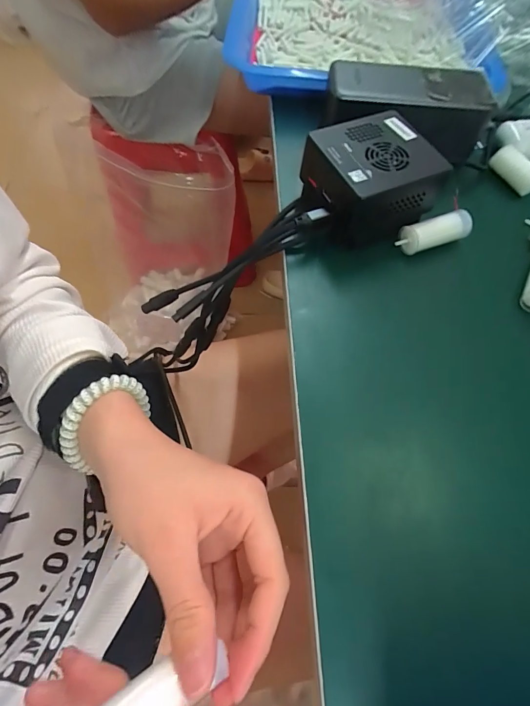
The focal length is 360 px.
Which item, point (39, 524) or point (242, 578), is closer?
point (242, 578)

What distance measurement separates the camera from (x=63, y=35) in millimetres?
582

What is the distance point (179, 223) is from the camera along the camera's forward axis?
666 mm

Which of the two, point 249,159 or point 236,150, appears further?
point 249,159

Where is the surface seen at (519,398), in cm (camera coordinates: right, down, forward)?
(17.8, 3.2, 25.0)

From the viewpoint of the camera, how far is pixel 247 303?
3.618ft

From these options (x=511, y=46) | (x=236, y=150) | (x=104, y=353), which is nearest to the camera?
(x=104, y=353)

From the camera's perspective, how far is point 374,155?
0.244 metres

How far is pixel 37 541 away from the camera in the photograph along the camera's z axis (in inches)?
10.10

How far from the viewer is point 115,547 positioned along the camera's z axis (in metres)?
0.309

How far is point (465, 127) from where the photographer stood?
0.289 m

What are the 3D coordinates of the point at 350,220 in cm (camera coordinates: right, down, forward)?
(5.8, -9.0, 24.2)

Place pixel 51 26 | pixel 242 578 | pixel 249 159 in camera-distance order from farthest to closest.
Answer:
1. pixel 249 159
2. pixel 51 26
3. pixel 242 578

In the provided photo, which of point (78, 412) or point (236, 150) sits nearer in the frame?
point (78, 412)

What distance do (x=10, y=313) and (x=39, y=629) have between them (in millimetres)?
238

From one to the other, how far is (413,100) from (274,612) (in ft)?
1.157

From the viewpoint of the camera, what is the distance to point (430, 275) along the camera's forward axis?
10.52 inches

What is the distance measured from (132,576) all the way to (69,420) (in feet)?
0.712

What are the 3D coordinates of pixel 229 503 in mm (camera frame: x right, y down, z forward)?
(-17, 73, 173)

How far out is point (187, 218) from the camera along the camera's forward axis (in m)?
0.653

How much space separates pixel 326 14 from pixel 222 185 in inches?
9.86

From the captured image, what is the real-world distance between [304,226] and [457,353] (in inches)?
5.95

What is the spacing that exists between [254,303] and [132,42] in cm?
65.9
